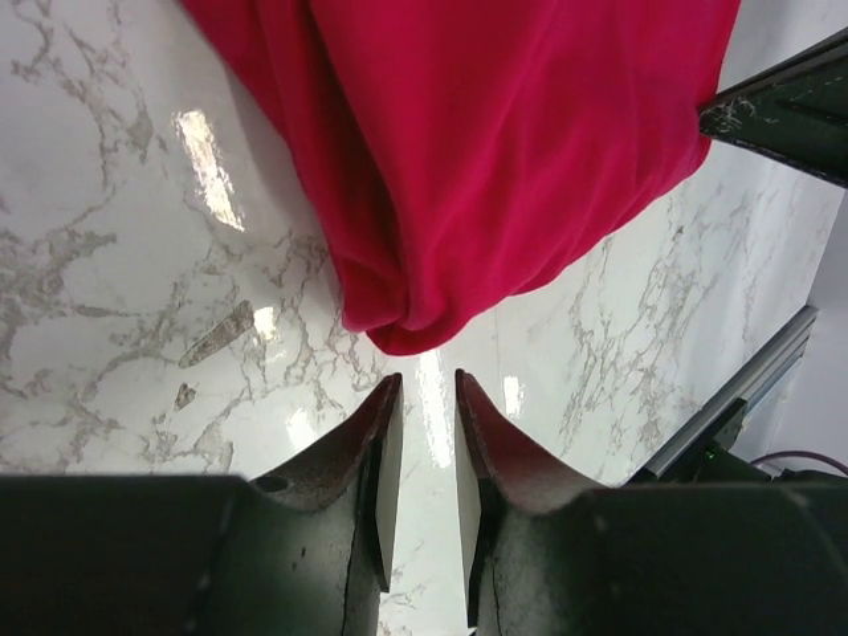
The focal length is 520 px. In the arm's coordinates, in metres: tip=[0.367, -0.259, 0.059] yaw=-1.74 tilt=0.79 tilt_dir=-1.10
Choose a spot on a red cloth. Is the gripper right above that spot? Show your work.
Red cloth: at (472, 139)
Going straight down, the gripper lands at: (341, 328)
Error right in the picture ≈ 0.023 m
Error up in the picture ≈ 0.065 m
Picture right, in the arm's axes = (cos(yaw), sin(yaw)) = (cos(-1.74), sin(-1.74)) = (-0.168, -0.986)
Picture up, in the arm's axes = (-sin(yaw), cos(yaw)) = (0.986, -0.168)
Move = error right × picture right + error up × picture up = 0.023 × (-0.168, -0.986) + 0.065 × (0.986, -0.168) = (0.060, -0.034) m
Target = tip + move = (0.367, -0.259) + (0.060, -0.034) = (0.427, -0.293) m
Distance to move = √(0.060² + (-0.034)²) = 0.069 m
Lined up (within 0.02 m)? 0.069 ≥ 0.02, so no
